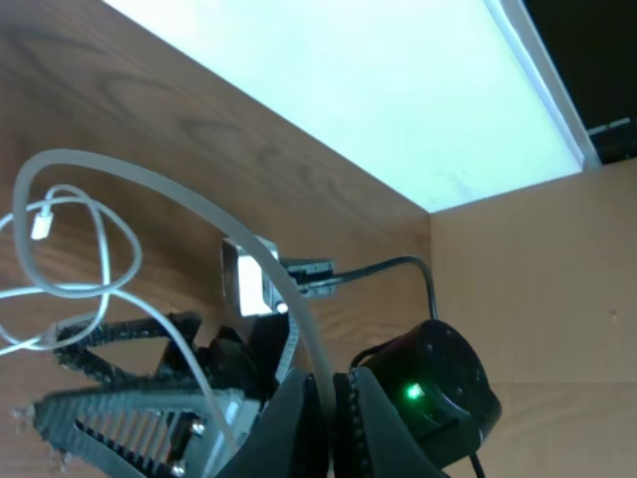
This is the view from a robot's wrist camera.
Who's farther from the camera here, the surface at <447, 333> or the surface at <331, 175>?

The surface at <331, 175>

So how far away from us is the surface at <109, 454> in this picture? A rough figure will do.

0.18 m

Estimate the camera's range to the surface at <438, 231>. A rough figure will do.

1.05 m

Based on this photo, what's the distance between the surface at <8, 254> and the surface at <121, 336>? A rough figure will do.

0.22 m

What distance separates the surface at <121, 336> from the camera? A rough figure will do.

0.25 m

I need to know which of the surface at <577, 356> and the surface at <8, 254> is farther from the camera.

The surface at <577, 356>

